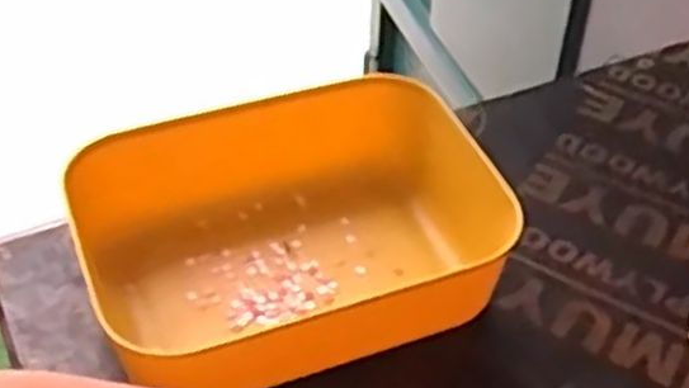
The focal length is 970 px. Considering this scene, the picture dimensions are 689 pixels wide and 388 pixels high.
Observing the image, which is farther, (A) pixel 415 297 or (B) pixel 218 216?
(B) pixel 218 216

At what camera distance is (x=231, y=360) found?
39.1 centimetres

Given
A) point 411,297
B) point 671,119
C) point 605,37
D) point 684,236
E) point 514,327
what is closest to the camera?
point 411,297

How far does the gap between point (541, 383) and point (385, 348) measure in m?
0.073

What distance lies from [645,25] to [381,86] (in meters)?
0.441

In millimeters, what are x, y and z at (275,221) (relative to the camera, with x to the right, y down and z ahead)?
(-37, 15, 519)

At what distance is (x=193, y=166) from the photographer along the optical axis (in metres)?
0.492

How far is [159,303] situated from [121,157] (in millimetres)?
73

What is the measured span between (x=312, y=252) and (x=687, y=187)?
0.218 m

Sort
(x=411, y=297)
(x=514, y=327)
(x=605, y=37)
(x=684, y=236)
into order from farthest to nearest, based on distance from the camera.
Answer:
(x=605, y=37) > (x=684, y=236) > (x=514, y=327) > (x=411, y=297)

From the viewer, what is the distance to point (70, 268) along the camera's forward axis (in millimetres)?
483

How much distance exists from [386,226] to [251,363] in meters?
0.142

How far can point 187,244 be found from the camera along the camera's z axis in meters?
0.512

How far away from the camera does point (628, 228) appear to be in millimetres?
516

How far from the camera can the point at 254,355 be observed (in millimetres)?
395

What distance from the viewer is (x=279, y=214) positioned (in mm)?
519

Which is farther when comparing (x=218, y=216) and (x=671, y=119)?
(x=671, y=119)

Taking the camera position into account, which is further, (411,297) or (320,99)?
(320,99)

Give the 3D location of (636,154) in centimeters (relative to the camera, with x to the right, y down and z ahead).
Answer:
(17.0, -2.3, 55.9)

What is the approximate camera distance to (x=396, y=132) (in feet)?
1.697

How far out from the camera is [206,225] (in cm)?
51.4

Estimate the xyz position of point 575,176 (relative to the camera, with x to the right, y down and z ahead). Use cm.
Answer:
(13.1, -1.0, 54.5)

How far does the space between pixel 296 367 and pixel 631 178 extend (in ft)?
0.781
